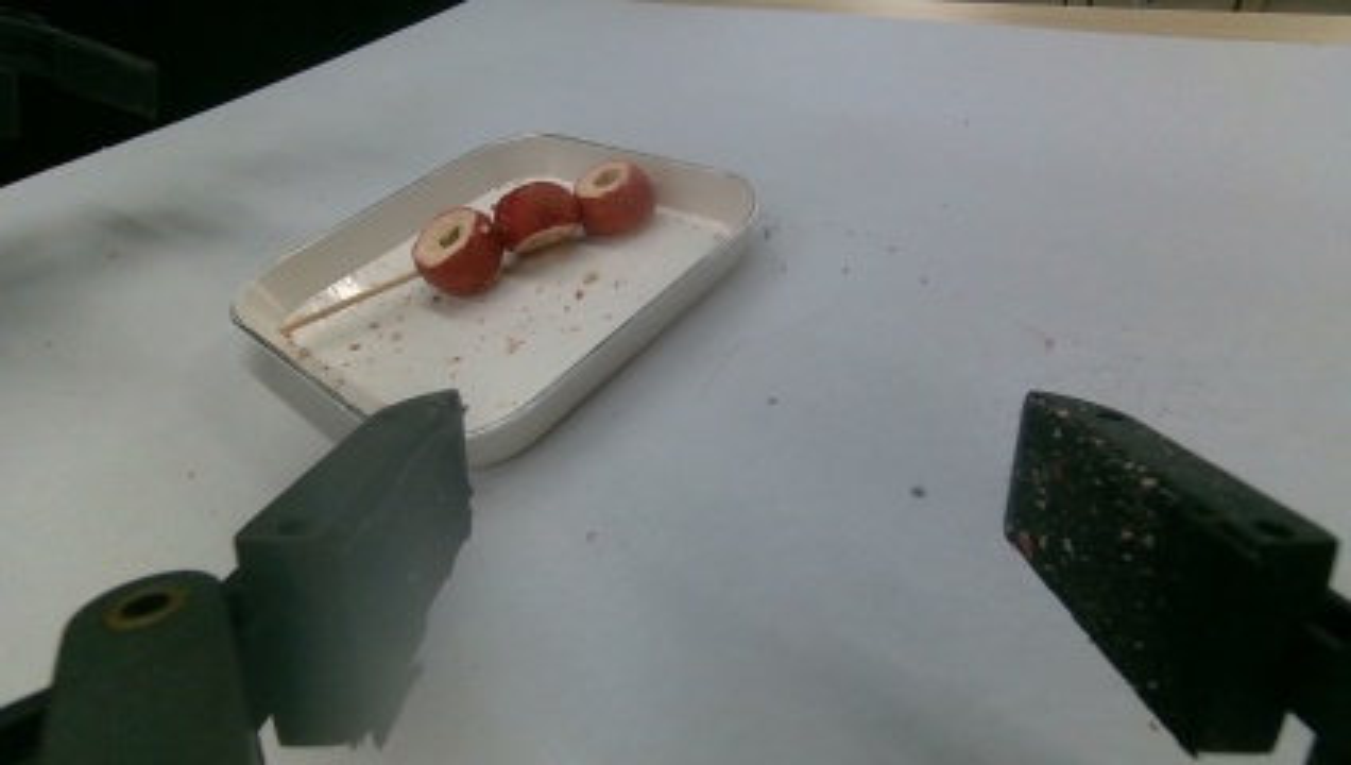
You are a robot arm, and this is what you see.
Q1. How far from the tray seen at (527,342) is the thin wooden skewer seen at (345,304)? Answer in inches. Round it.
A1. 3 in

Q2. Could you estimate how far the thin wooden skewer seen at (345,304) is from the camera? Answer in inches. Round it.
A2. 10 in

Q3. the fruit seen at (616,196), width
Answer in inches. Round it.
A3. 1 in

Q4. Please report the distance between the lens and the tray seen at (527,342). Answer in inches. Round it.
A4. 9 in

